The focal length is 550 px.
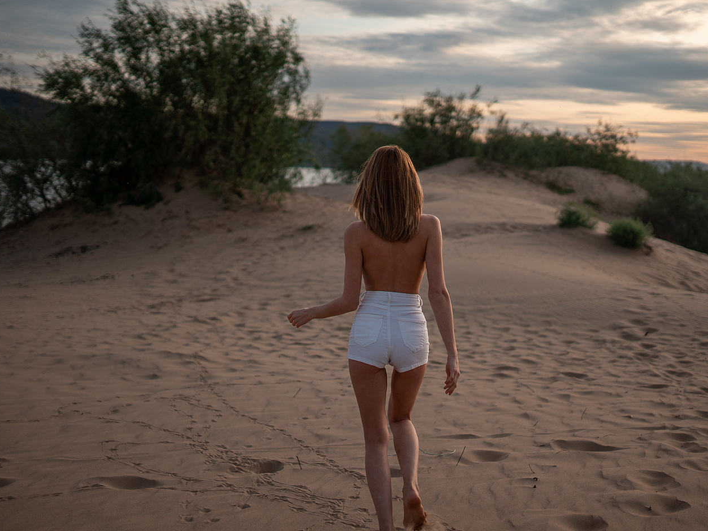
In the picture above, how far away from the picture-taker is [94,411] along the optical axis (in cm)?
465

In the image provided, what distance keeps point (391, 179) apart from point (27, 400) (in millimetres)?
4026

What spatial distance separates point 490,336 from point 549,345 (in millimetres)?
750

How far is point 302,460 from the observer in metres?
3.83

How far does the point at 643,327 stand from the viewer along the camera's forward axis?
278 inches

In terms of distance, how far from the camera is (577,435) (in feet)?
13.6

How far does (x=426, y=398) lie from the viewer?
5.06 meters

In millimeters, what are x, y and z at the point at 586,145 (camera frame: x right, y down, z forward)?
(11550, -5935, 26635)

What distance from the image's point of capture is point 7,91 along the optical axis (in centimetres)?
1655

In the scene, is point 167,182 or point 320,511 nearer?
point 320,511

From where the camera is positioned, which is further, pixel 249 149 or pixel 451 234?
pixel 249 149

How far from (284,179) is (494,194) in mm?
7362

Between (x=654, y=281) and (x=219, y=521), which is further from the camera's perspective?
(x=654, y=281)

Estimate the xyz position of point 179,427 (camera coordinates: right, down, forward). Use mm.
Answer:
(-1348, 1252, 4362)

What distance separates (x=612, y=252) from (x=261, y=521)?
10.8m

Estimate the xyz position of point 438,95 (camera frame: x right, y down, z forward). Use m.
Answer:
(3.88, -7.80, 24.85)

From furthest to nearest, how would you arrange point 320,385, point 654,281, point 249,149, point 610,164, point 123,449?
point 610,164
point 249,149
point 654,281
point 320,385
point 123,449

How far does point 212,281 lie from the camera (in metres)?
10.8

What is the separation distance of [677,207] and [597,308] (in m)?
13.4

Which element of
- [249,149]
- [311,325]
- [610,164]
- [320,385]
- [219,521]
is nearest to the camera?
[219,521]

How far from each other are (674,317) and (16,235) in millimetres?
16736

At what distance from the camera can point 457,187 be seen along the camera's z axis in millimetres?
19200

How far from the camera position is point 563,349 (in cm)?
648
